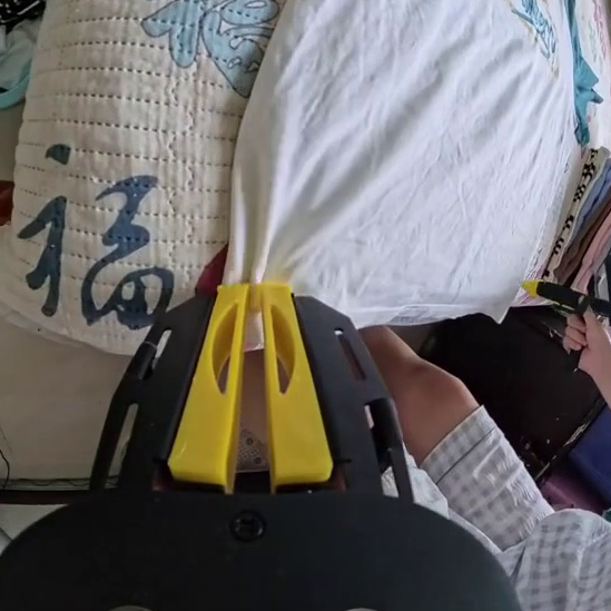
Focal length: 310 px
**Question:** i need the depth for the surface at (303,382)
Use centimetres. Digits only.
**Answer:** 8.3

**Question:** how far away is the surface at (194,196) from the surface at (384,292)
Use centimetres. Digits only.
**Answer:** 15.3

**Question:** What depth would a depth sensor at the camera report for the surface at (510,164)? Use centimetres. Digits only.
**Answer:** 24.3

